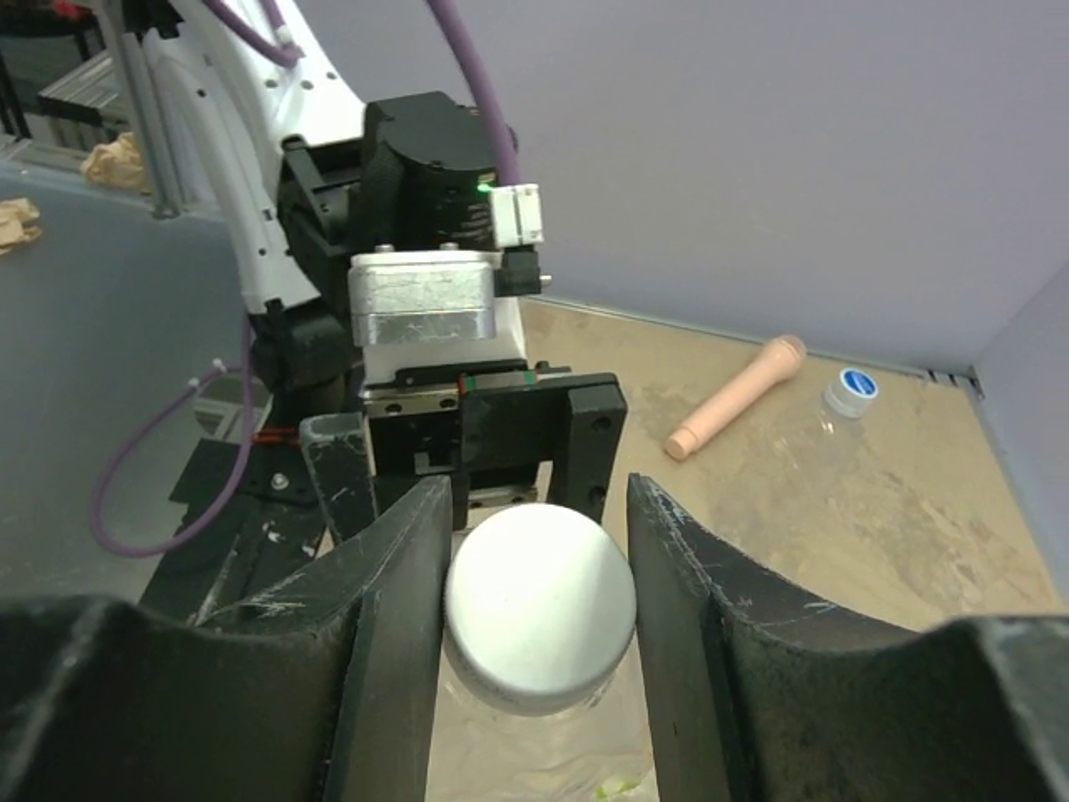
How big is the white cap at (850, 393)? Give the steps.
Real span ≈ 3.4 cm
Edges: (837, 412), (865, 373)
Span in the image = √((865 − 837)² + (412 − 373)²) = 48 px
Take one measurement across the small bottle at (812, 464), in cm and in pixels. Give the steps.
Real span ≈ 9.9 cm
Edges: (758, 435), (843, 481)
Span in the image = √((843 − 758)² + (481 − 435)²) = 97 px
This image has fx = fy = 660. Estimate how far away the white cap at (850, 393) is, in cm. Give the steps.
Distance = focal length × real span ÷ span in the image = 660 × 3.4 ÷ 48 = 46.8 cm
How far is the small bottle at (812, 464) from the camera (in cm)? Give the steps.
Distance = focal length × real span ÷ span in the image = 660 × 9.9 ÷ 97 = 67.4 cm
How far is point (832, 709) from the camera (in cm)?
5.1
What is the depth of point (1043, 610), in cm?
62.6
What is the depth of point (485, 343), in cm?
24.0
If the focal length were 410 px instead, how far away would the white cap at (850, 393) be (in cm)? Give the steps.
Distance = focal length × real span ÷ span in the image = 410 × 3.4 ÷ 48 = 29.0 cm
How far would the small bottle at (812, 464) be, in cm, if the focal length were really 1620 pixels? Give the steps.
Distance = focal length × real span ÷ span in the image = 1620 × 9.9 ÷ 97 = 165.3 cm
